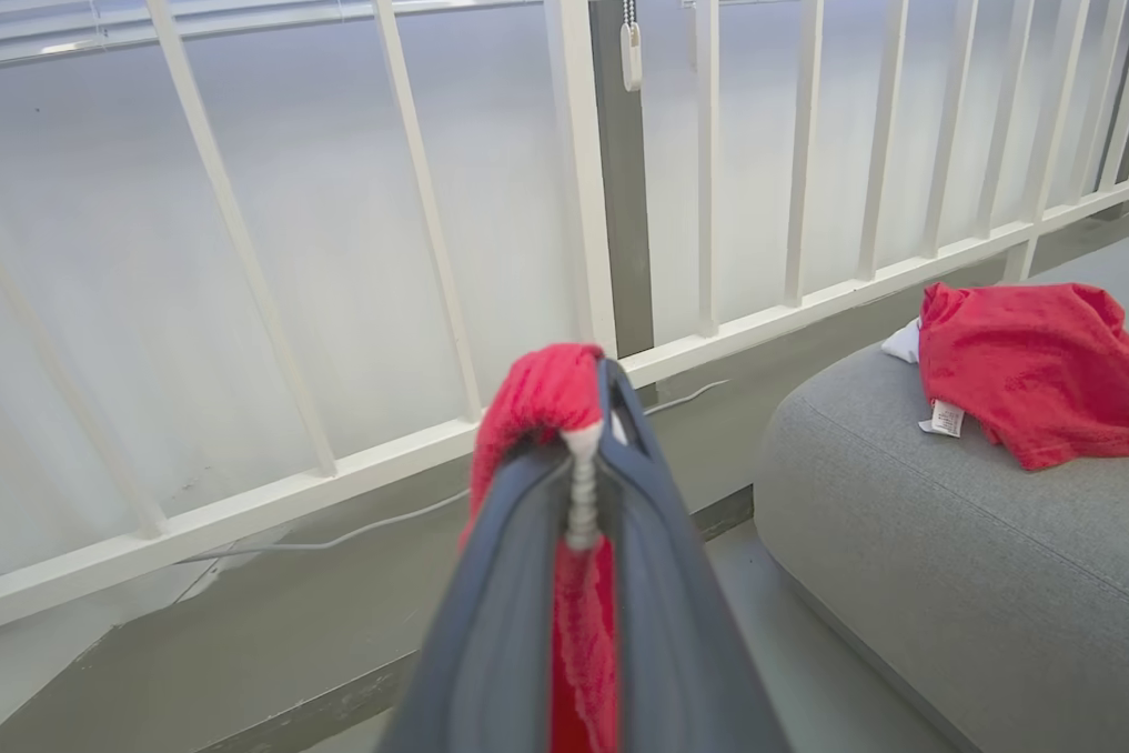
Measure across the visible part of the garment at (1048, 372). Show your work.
Actual span ≈ 15.5 cm
Opposite edges: (1048, 468), (1049, 285)
Apparent span = √((1049 − 1048)² + (468 − 285)²) = 183 px
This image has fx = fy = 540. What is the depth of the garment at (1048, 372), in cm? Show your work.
Depth = focal length × actual span / apparent span = 540 × 15.5 / 183 = 45.7 cm
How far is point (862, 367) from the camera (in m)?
0.606
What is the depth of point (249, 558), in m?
0.812
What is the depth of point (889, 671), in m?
0.562
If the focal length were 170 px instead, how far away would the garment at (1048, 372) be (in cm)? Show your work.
Depth = focal length × actual span / apparent span = 170 × 15.5 / 183 = 14.4 cm
